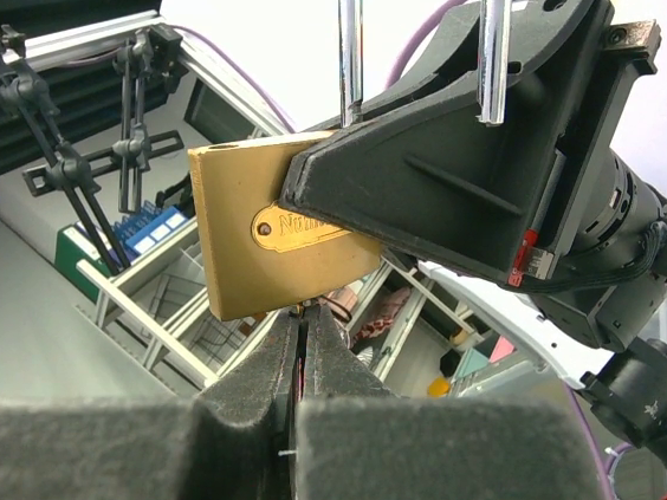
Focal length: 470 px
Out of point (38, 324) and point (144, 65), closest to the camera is point (144, 65).
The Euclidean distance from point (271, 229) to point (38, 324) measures 262.3 cm.
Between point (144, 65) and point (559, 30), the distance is 74.6 cm.
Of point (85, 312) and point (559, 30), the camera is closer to point (559, 30).
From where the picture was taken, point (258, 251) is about 11.9 cm away.
